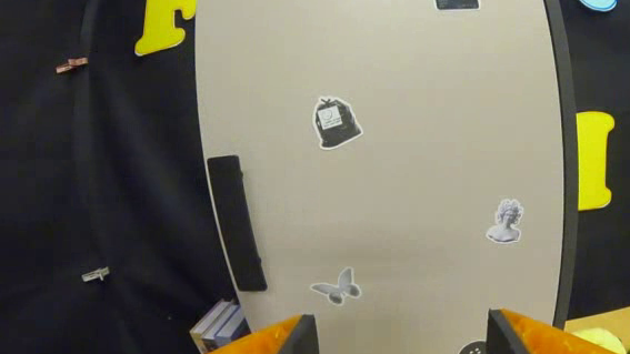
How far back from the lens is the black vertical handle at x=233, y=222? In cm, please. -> 34.6 cm
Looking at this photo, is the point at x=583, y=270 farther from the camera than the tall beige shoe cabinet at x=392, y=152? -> yes
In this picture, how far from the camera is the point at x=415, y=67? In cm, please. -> 29.9 cm
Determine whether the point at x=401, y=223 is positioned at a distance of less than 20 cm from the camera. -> no
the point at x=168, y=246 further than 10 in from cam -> yes
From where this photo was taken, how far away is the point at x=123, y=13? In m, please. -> 0.854 m
